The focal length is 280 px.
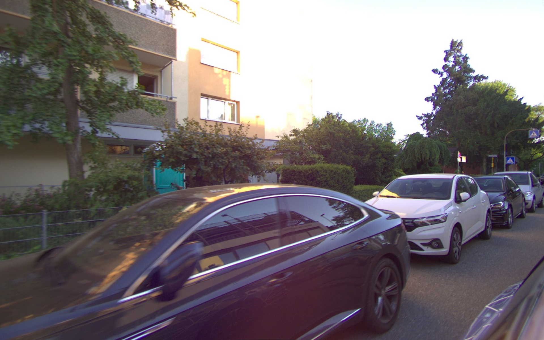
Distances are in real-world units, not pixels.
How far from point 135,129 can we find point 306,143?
691 centimetres

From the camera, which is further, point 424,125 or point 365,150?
point 424,125

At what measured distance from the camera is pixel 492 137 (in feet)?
116

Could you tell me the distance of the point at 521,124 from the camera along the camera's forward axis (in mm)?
32318

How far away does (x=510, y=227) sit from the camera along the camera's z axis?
24.9 ft

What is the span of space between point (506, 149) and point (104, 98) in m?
49.3

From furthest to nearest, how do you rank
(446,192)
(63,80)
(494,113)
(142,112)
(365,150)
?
(494,113) → (365,150) → (142,112) → (446,192) → (63,80)

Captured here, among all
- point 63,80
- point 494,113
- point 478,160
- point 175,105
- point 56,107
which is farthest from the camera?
point 478,160

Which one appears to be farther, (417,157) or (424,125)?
(424,125)

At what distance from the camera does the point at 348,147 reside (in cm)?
1396

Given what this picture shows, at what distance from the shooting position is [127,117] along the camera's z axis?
970 cm

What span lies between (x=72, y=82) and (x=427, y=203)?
736cm

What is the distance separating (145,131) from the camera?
9.96m

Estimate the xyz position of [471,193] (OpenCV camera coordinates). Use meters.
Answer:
(4.23, 0.54, 5.85)

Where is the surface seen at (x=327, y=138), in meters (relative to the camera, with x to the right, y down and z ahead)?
(2.74, -1.26, 13.10)

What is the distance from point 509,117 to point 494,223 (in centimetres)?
3739

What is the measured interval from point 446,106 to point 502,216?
37840 mm

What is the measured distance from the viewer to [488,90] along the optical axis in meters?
35.9

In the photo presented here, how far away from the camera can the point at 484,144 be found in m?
35.0

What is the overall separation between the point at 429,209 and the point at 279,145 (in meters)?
7.50

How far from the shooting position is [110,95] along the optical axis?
5502mm

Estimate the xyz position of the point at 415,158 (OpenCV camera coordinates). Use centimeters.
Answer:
(1856, -104, 3556)

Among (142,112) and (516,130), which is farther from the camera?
(516,130)
